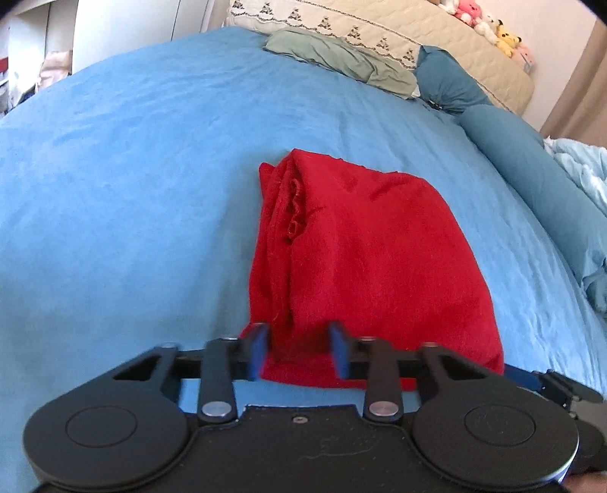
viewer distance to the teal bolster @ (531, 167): 58.9 cm
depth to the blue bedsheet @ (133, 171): 22.6 cm
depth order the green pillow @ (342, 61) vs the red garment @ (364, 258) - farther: the green pillow
